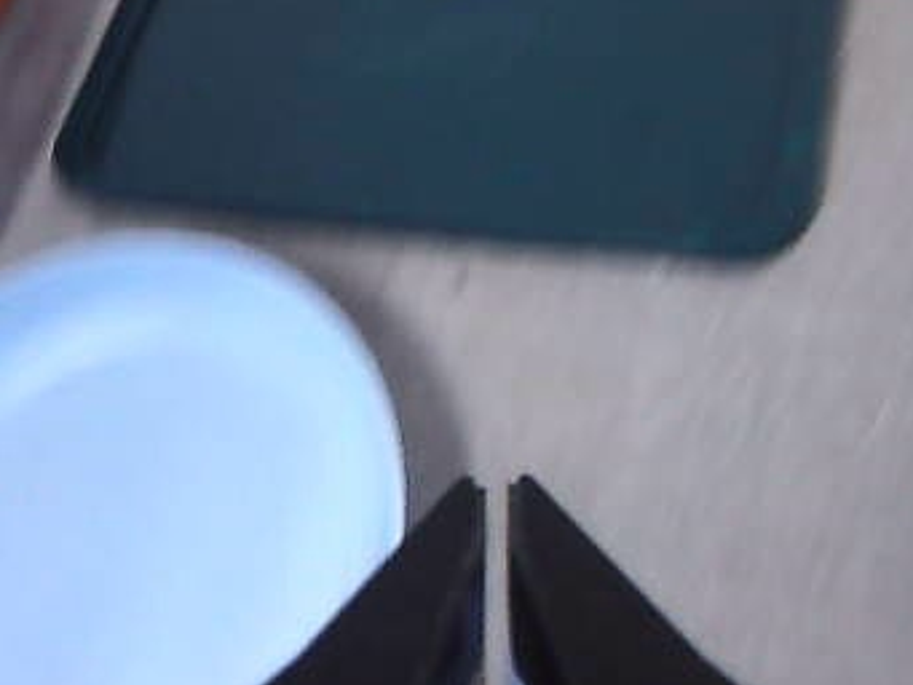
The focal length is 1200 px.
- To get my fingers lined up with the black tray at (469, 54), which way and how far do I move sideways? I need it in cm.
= 0.7 left
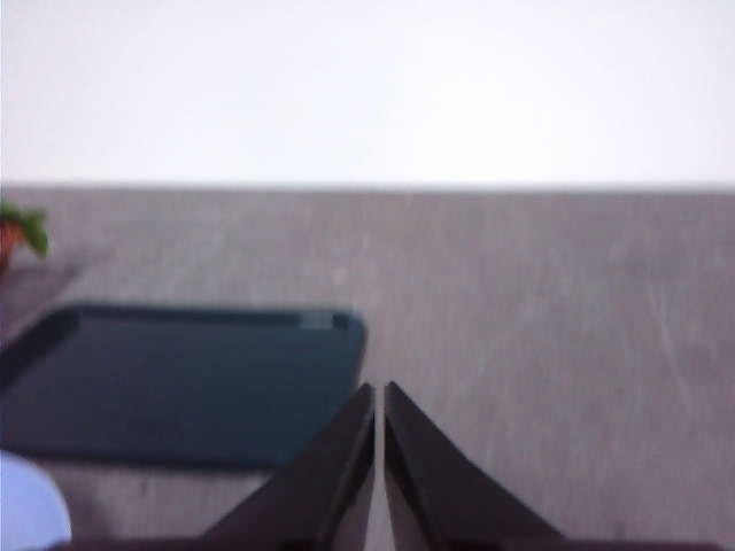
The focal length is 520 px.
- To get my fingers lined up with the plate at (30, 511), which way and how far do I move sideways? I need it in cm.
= 17.7 left
